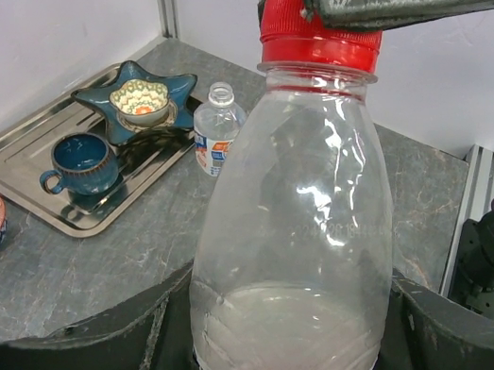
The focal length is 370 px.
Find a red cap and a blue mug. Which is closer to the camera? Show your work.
Red cap: at (290, 38), depth: about 8.8 cm
Blue mug: at (84, 161), depth: about 56.3 cm
Compare the depths: 8.8 < 56.3
Closer to the camera: red cap
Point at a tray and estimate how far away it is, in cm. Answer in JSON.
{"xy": [17, 156], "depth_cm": 57.9}
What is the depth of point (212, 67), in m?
0.78
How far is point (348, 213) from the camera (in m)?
0.09
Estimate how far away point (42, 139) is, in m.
0.61
